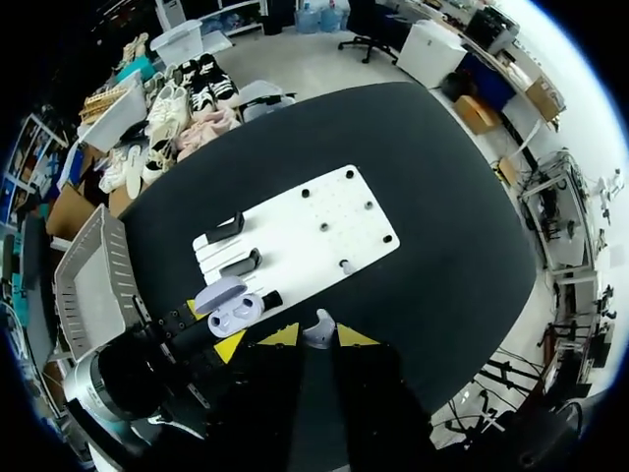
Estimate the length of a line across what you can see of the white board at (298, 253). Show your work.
True size ≈ 16.1 cm
Endpoints: (271, 198), (318, 292)
Apparent size = √((318 - 271)² + (292 - 198)²) = 105 px
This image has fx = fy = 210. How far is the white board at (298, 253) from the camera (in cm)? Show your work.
Depth = focal length × true size / apparent size = 210 × 16.1 / 105 = 32.2 cm
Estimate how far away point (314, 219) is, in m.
0.312
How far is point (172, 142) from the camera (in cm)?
52.5
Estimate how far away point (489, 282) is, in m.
0.325
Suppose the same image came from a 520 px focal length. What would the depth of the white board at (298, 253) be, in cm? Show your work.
Depth = focal length × true size / apparent size = 520 × 16.1 / 105 = 79.7 cm
